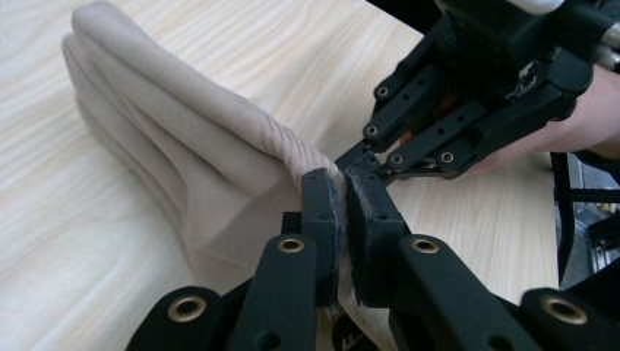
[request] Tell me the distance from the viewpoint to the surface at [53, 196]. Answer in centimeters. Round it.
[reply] 15 centimeters
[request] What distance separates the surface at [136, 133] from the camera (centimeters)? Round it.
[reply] 16 centimeters
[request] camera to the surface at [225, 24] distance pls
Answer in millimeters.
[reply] 252 millimeters
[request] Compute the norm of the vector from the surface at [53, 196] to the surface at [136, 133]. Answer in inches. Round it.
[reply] 2 inches
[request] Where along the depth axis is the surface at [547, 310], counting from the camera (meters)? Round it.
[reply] 0.06 meters
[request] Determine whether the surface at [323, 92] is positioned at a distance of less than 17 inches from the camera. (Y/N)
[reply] Y
